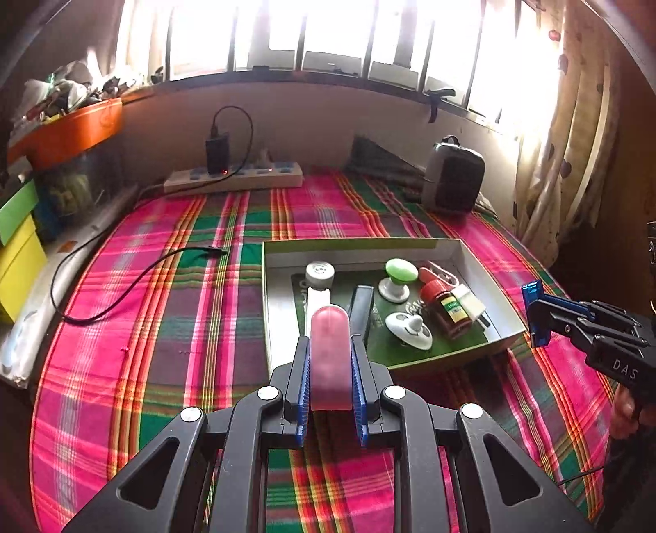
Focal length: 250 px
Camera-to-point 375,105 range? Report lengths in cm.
44.3
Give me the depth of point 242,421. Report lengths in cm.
6.5
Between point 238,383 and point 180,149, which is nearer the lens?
point 238,383
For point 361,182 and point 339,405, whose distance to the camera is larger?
point 361,182
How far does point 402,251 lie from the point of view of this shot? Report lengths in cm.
28.2
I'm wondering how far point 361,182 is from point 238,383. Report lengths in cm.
44.6
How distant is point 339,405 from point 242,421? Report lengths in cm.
4.7
